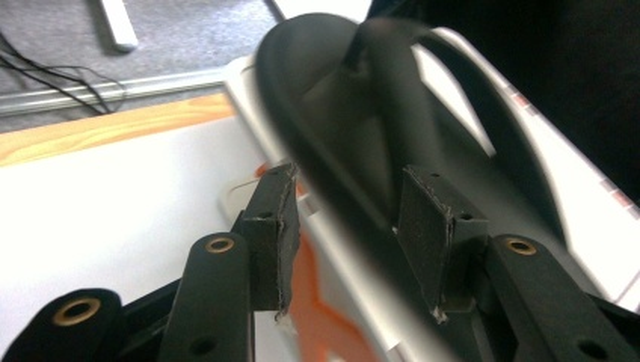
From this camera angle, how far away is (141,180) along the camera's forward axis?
339 millimetres

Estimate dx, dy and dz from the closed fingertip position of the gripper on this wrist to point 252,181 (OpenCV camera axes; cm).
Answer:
(-8.4, -0.7, 24.9)

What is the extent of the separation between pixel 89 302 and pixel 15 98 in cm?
133.0

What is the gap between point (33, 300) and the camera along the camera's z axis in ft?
0.861

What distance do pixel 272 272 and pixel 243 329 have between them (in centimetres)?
2.7

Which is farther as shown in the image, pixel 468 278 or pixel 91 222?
pixel 91 222

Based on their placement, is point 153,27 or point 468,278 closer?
point 468,278

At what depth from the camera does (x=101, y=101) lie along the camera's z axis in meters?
1.081

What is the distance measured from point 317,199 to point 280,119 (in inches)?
1.91

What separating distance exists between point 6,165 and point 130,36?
1.125m

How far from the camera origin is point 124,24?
124.6 centimetres

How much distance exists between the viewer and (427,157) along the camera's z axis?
157 millimetres

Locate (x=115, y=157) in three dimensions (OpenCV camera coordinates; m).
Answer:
(-0.216, -0.025, 0.343)

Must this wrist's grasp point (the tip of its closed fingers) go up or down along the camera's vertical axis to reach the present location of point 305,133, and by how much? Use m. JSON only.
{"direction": "up", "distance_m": 0.032}

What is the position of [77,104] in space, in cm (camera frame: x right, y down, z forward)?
(-78.7, -24.9, 105.5)

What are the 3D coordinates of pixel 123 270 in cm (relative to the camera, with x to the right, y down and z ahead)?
(-17.6, 8.0, 29.1)

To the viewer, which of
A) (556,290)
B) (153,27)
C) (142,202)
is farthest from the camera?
(153,27)

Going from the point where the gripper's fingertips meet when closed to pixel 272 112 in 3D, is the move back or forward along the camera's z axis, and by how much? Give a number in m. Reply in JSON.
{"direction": "forward", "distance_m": 0.068}

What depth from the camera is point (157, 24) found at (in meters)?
1.336

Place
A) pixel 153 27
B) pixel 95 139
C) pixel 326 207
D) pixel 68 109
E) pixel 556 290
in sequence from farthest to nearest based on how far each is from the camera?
1. pixel 153 27
2. pixel 68 109
3. pixel 95 139
4. pixel 326 207
5. pixel 556 290

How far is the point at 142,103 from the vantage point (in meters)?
1.124

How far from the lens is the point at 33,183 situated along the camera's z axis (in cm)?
30.8

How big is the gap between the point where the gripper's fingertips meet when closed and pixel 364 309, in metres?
0.061

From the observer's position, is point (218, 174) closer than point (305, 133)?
No

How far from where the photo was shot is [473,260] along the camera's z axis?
0.076 meters

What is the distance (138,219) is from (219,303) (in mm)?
307

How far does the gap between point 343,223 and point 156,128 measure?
310 millimetres
